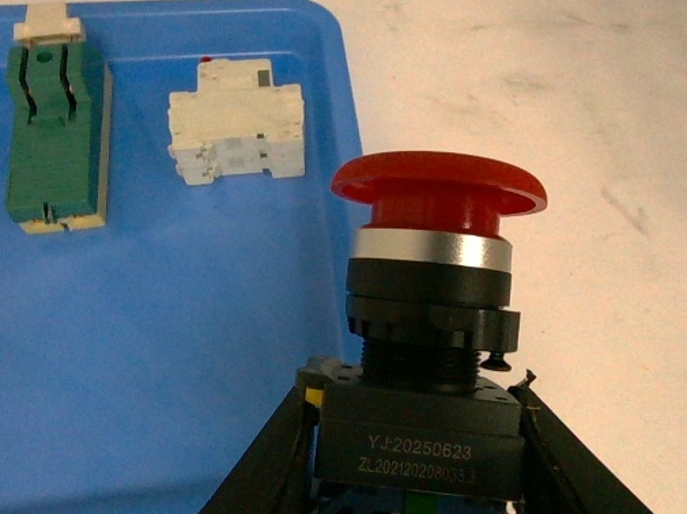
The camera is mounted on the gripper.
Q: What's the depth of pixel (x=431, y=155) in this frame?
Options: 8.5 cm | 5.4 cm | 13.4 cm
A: 8.5 cm
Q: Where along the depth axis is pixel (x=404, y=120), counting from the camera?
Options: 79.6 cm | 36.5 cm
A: 36.5 cm
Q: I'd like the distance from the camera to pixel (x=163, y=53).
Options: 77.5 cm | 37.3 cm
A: 37.3 cm
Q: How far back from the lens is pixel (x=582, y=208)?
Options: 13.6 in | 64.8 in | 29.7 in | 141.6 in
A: 13.6 in
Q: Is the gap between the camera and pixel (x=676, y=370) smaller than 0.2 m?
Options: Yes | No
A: No
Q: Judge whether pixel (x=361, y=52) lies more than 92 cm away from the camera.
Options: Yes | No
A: No
